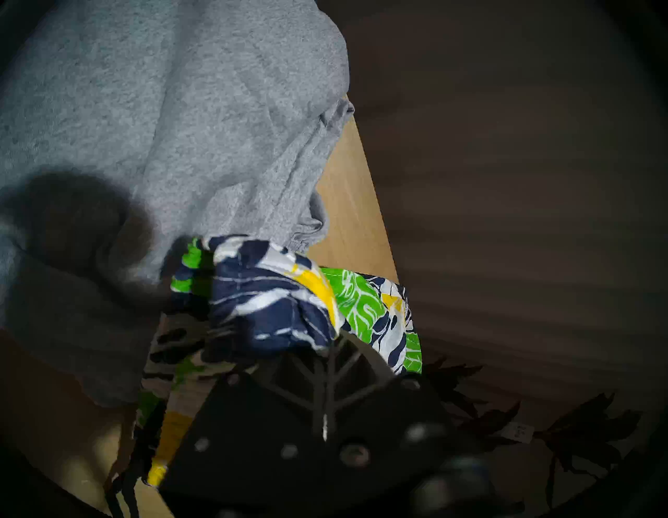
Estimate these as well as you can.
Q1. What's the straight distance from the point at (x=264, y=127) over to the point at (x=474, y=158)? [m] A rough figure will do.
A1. 0.72 m

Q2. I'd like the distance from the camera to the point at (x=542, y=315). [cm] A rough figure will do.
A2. 78 cm

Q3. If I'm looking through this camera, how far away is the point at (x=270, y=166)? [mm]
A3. 146 mm

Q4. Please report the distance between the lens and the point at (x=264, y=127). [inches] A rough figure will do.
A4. 5 in

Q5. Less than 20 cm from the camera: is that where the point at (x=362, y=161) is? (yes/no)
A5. No

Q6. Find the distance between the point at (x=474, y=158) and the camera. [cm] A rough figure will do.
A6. 65 cm

